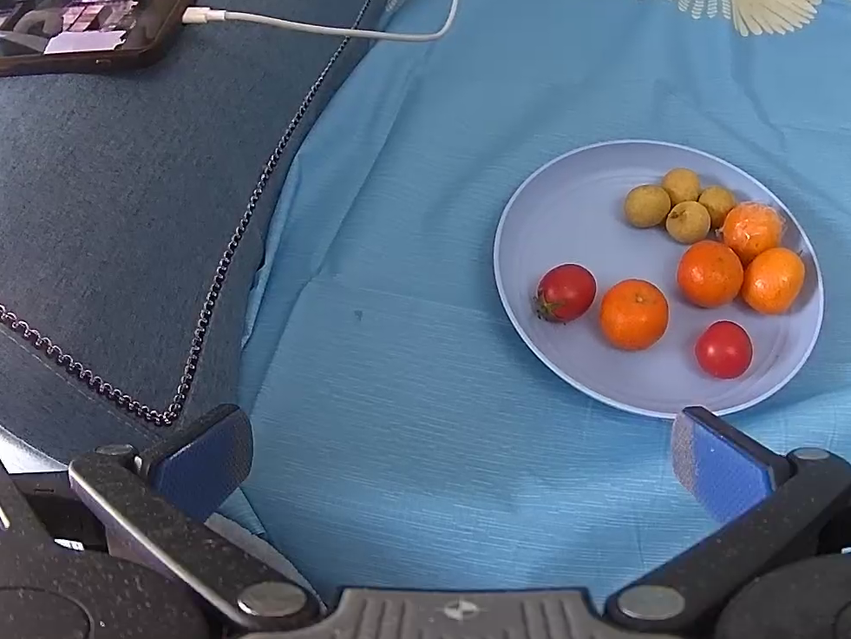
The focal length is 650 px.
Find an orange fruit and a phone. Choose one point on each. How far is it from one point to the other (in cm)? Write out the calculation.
Orange fruit: pixel (631, 307), depth ≈ 32.1 cm
Phone: pixel (105, 22), depth ≈ 27.9 cm
Difference across the image ≈ 30.7 cm
Depth difference = 32.1 - 27.9 = 4.2 cm
Distance = sqrt(difference across the image^2 + depth difference^2) = sqrt(30.7^2 + 4.2^2) = 31.0 cm
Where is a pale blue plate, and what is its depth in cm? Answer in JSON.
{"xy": [563, 214], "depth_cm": 38.7}
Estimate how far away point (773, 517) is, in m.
0.074
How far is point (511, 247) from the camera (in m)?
0.362
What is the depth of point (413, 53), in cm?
50.0
